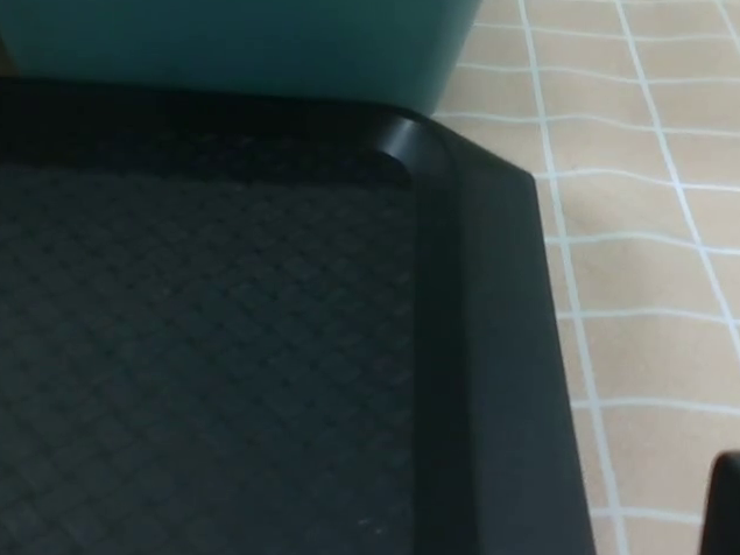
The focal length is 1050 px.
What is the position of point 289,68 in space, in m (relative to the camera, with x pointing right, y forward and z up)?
(-0.031, 0.402, 0.080)

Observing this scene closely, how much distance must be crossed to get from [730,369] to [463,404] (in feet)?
0.347

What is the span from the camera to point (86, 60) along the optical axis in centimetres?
40.7

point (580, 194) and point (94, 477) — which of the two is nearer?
point (94, 477)

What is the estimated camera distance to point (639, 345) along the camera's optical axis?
1.111ft

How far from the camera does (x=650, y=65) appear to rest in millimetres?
467

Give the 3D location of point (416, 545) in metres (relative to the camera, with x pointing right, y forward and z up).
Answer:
(0.012, 0.270, -0.068)

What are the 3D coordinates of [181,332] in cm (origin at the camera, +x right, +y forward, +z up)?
(-5.8, 32.6, -1.7)

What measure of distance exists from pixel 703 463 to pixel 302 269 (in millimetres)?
139

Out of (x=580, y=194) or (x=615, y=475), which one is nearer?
(x=615, y=475)

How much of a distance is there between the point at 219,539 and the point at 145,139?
18.4 cm

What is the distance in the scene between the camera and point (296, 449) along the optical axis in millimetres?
292

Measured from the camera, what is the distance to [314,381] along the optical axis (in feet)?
1.024

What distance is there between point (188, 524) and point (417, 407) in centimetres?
7.3

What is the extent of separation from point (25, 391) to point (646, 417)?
0.596 feet

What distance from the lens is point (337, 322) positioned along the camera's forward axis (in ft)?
1.089

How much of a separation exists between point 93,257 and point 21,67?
10.7cm

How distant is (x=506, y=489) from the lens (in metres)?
0.256

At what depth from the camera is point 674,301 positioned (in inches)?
14.00

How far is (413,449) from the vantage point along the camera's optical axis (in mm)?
294

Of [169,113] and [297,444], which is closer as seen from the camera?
[297,444]
